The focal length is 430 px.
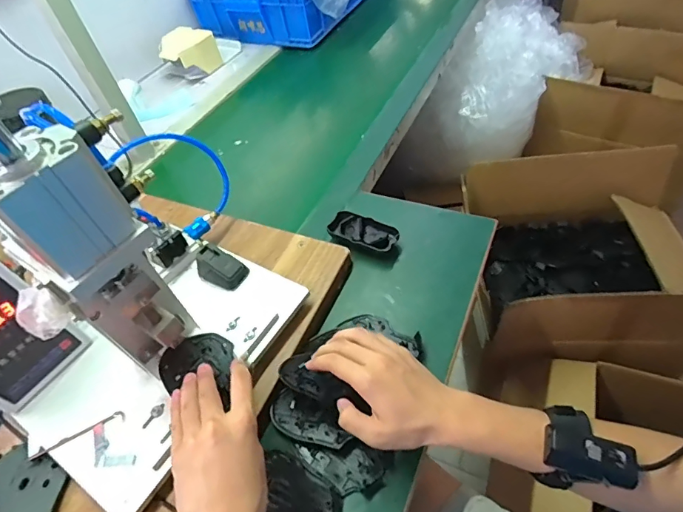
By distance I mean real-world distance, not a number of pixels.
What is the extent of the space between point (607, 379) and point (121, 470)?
90.9 cm

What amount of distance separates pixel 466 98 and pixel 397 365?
0.94 metres

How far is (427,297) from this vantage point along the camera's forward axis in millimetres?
612

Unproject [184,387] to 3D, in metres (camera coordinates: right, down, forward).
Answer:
(-0.155, 0.129, 0.440)

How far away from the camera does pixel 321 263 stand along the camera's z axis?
0.62 metres

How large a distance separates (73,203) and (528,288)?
0.93m

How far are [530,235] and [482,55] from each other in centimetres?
53.4

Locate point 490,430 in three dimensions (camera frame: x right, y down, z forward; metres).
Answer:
(0.141, 0.164, 0.404)

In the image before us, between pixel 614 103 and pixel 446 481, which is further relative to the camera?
pixel 614 103

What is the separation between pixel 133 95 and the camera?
1.02m

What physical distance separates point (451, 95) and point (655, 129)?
2.003 ft

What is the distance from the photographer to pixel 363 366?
0.44 metres

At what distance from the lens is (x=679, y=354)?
896mm

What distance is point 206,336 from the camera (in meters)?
0.49

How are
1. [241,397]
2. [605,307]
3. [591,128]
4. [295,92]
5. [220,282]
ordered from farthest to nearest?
1. [591,128]
2. [295,92]
3. [605,307]
4. [220,282]
5. [241,397]

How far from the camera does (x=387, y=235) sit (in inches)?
25.48

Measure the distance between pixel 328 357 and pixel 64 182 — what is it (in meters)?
0.28

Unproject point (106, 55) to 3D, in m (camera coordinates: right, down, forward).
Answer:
(-0.582, -0.499, 1.065)

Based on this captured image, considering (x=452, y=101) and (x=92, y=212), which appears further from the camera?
(x=452, y=101)

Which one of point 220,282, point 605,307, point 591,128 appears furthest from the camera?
point 591,128

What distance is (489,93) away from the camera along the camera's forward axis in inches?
43.97

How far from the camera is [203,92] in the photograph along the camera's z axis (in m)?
1.04

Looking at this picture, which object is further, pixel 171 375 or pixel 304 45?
pixel 304 45
